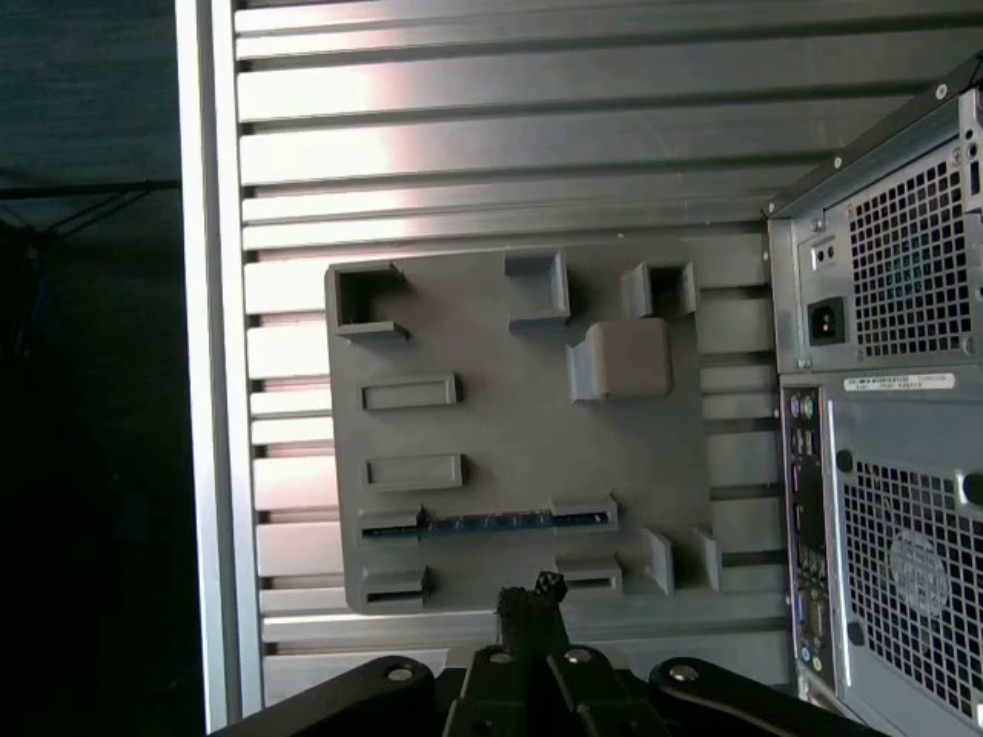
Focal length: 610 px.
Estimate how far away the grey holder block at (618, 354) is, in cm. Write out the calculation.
Real size ≈ 2.8 cm
Opposite edges: (616, 320), (621, 398)
Apparent size = sqrt((621 - 616)^2 + (398 - 320)^2) = 78 px
Distance = focal length * real size / apparent size = 610 * 2.8 / 78 = 21.9 cm
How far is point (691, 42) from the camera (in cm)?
36.9
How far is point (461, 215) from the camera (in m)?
0.369
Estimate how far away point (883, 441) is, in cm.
25.7
